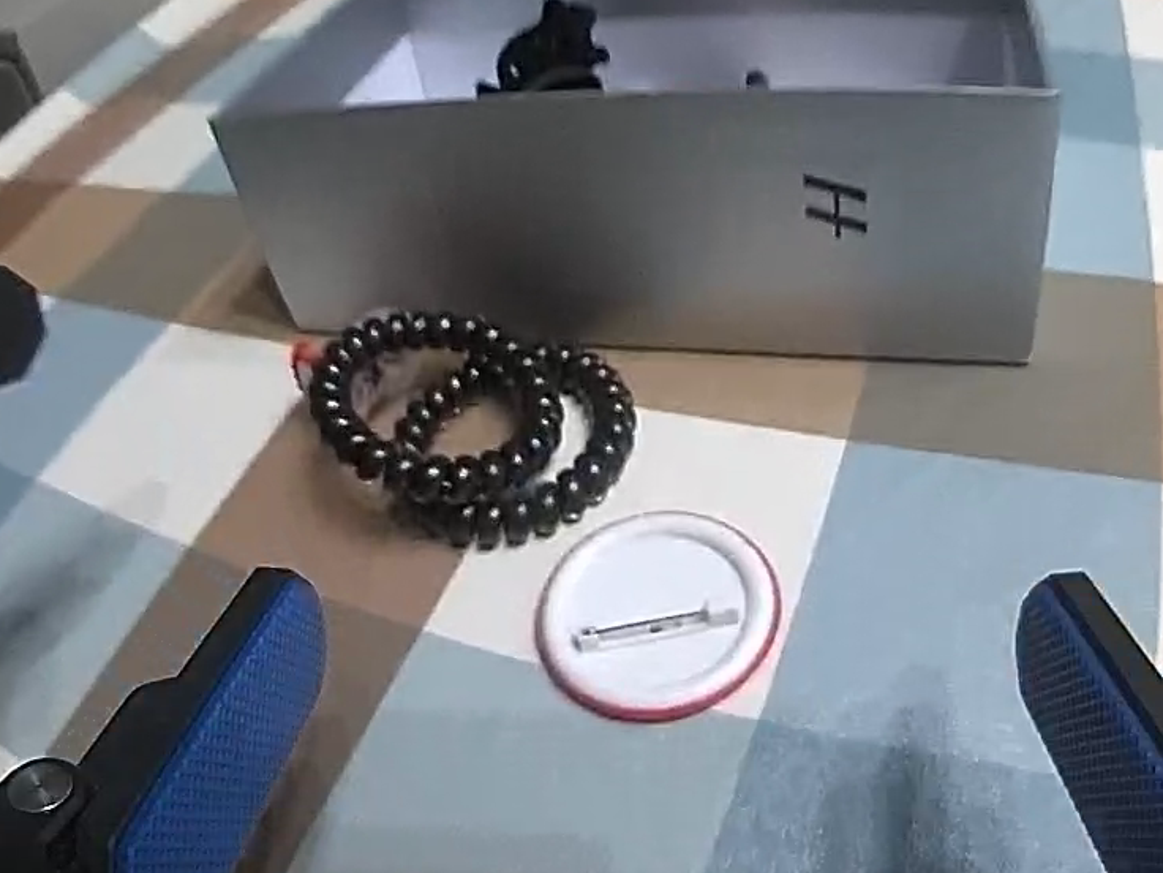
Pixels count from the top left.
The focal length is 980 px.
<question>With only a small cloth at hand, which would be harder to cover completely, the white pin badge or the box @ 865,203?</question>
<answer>The box</answer>
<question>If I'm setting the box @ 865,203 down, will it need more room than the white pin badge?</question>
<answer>Yes</answer>
